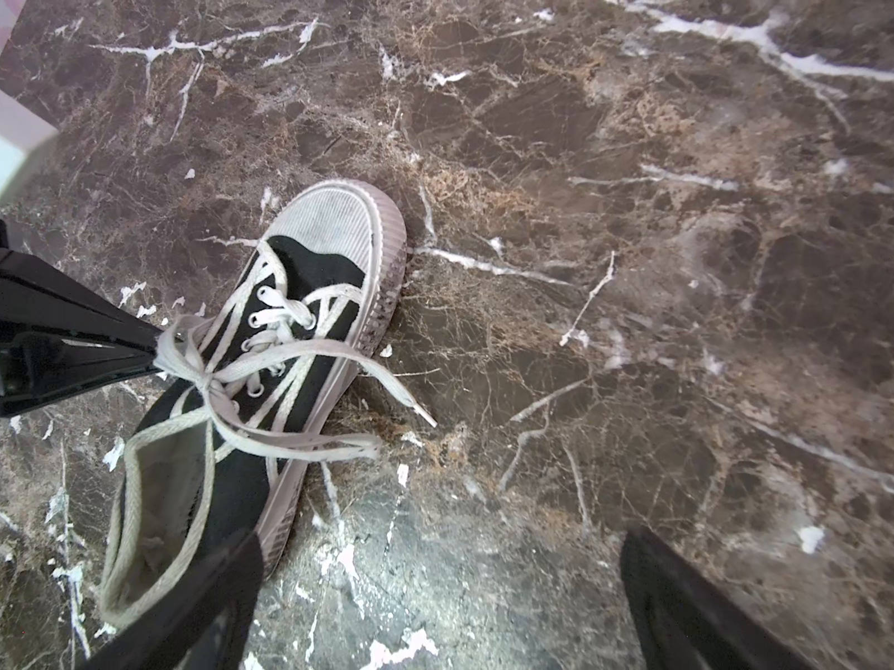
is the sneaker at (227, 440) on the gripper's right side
no
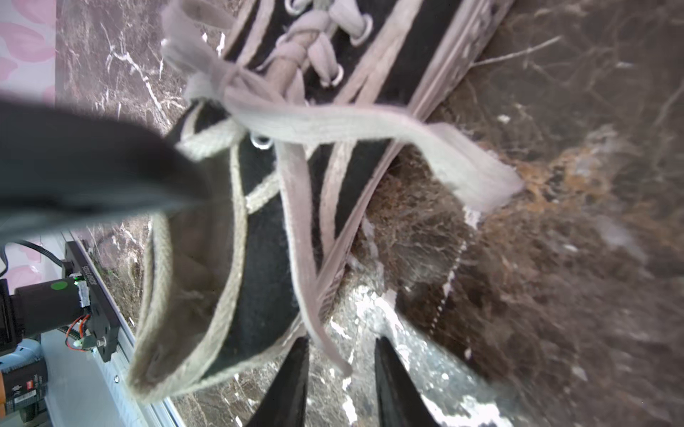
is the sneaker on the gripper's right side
no
